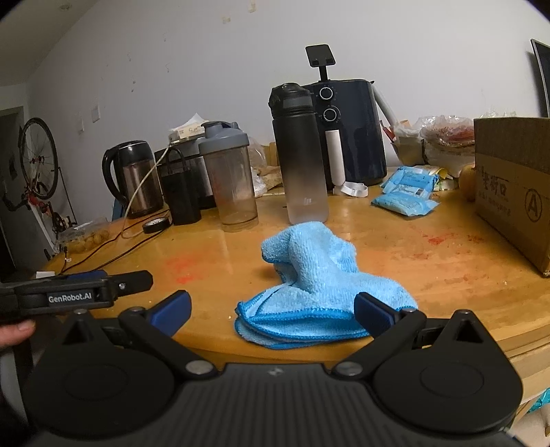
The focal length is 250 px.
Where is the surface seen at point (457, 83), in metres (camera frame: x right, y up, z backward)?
(0.804, 0.642, -0.749)

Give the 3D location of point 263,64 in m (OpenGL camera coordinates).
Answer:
(-0.040, 0.742, -0.962)

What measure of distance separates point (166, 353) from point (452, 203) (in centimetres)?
53.7

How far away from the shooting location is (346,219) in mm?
443

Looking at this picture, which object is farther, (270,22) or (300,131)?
(270,22)

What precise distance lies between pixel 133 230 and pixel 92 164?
1283 mm

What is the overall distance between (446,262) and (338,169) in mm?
377

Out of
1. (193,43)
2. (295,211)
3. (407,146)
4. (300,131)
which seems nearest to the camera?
(300,131)

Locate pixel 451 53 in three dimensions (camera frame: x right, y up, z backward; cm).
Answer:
(78.4, 77.7, -69.7)

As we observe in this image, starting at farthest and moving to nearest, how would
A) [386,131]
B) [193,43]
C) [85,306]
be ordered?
[193,43], [386,131], [85,306]

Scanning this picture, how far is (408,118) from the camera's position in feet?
2.919

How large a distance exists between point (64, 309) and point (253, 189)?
15.67 inches

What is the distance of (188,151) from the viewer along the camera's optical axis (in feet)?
2.098

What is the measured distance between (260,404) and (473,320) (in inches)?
3.15

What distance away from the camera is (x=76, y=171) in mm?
1529

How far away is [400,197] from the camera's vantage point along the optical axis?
429 millimetres

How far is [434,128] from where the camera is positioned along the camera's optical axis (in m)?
0.468

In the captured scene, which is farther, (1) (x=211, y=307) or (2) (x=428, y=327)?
(1) (x=211, y=307)

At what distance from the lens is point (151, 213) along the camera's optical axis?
84.4 cm

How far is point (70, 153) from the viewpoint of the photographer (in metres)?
1.482

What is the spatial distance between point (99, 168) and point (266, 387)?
1.893 metres

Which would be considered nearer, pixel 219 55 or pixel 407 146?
pixel 407 146

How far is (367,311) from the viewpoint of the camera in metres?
0.114
